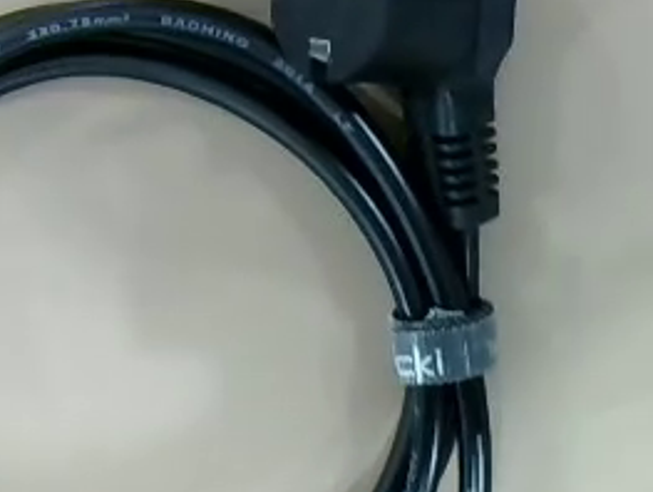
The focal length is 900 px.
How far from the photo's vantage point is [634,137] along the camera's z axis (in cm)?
16.8

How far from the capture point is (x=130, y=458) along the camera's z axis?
18.9cm

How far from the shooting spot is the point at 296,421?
0.606 feet

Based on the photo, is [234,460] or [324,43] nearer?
[324,43]

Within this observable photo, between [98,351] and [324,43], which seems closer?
[324,43]

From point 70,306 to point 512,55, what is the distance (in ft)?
0.333

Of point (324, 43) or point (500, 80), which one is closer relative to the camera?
point (324, 43)

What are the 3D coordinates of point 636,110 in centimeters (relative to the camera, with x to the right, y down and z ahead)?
(6.0, -2.7, 16.7)

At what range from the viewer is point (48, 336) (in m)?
0.183

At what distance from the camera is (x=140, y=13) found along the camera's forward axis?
0.515ft

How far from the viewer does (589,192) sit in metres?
0.171

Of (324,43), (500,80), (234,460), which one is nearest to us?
(324,43)

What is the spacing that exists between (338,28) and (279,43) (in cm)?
2.3

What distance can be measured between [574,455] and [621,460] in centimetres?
1.1

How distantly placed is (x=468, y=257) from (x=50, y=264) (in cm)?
8.4

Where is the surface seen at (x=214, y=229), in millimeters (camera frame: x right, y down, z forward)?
(-22, -3, 176)

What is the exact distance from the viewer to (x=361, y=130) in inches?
6.24

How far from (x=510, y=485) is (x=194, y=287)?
0.079 metres

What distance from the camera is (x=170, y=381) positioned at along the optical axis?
18.4cm

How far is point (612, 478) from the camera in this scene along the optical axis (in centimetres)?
18.5

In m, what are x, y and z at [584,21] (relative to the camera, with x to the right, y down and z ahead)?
(0.048, -0.044, 0.163)

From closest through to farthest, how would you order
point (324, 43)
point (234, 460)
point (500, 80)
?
1. point (324, 43)
2. point (500, 80)
3. point (234, 460)
